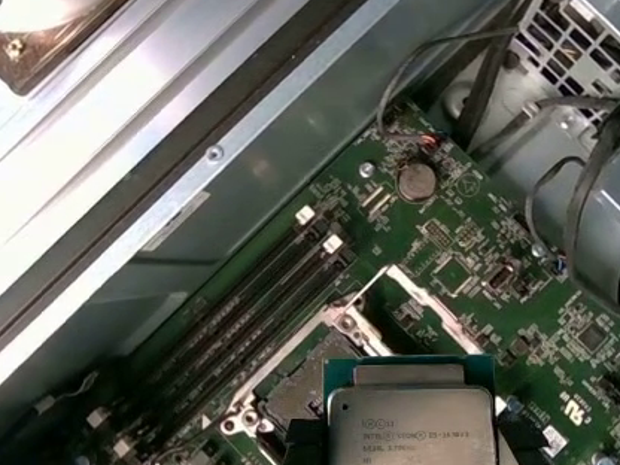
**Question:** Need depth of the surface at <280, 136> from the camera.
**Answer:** 22.5 centimeters

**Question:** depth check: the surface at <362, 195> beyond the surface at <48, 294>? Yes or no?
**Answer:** Yes

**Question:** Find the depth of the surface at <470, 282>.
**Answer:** 30.6 centimeters

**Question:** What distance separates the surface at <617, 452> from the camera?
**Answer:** 29.1 centimeters

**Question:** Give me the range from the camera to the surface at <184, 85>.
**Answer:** 35.0 centimeters

